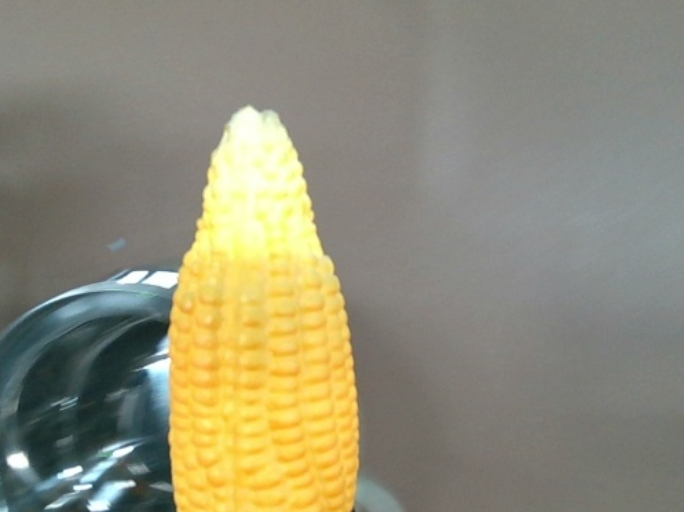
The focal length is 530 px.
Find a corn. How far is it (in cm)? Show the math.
Pixel: (263, 388)
Endpoints: (171, 377), (353, 377)
Size in pixels = 353 − 171 = 182 px
True size ≈ 4.2 cm
Distance from the camera = focal length × true size ÷ size in pixels = 530 × 4.2 ÷ 182 = 12.2 cm
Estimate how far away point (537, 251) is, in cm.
38.6
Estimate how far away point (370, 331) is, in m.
0.41
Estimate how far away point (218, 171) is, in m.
0.12
